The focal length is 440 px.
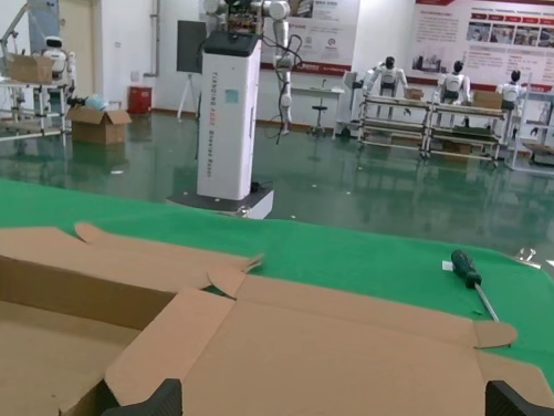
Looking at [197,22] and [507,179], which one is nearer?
[507,179]

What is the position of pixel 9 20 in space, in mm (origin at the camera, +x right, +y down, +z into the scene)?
(-3070, -2154, 5114)

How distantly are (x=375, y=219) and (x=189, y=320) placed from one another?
311.9cm

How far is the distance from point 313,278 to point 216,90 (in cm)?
203.5

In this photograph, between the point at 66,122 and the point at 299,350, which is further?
the point at 66,122

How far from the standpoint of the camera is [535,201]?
13.754 ft

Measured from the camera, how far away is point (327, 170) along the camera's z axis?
4.745 metres

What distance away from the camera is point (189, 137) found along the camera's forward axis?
19.175 ft

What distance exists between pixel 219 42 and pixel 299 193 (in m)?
1.762

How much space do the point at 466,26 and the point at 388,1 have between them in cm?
113.3

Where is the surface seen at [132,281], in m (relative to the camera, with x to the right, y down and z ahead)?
(-0.157, 0.080, 0.480)

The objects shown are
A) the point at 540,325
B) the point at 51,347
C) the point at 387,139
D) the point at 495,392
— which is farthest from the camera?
the point at 387,139

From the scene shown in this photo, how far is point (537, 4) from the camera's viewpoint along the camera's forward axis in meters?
5.610

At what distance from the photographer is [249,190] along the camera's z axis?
2.747 m

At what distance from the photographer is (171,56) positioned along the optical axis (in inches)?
271.61

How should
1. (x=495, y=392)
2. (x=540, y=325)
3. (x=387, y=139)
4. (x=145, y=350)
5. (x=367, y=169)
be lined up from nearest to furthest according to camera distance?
1. (x=495, y=392)
2. (x=145, y=350)
3. (x=540, y=325)
4. (x=367, y=169)
5. (x=387, y=139)

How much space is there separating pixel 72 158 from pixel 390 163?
11.648ft

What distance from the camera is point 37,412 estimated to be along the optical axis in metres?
0.348

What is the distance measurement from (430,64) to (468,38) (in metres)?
0.603

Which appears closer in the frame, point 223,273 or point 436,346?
point 436,346

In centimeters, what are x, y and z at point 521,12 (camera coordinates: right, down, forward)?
(331.4, -265.2, 566.5)

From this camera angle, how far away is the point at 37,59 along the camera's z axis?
4661 millimetres

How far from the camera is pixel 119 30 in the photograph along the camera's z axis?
6.419 meters
